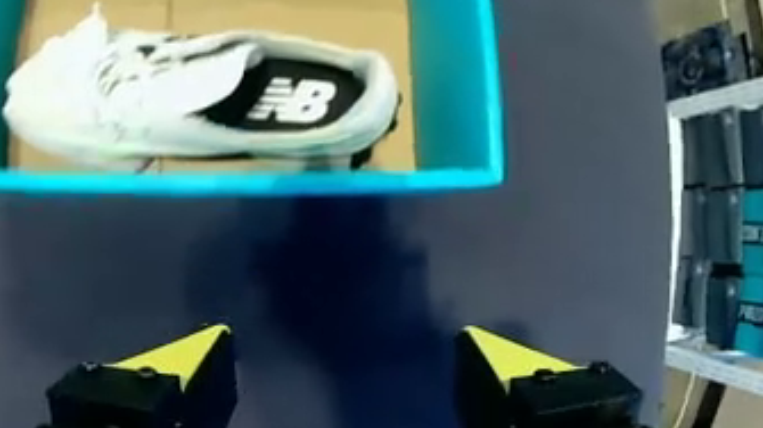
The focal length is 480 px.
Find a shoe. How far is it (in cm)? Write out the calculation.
Position in the image: (112, 99)
Endpoints: (193, 158), (211, 34)
Size in pixels = √((211 − 193)² + (158 − 34)²) = 125 px
Physical size ≈ 7.4 cm
Distance = focal length × physical size / size in pixels = 480 × 7.4 / 125 = 28.4 cm
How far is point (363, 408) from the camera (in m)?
0.375
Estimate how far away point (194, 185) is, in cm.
23.5
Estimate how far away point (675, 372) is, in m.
1.343
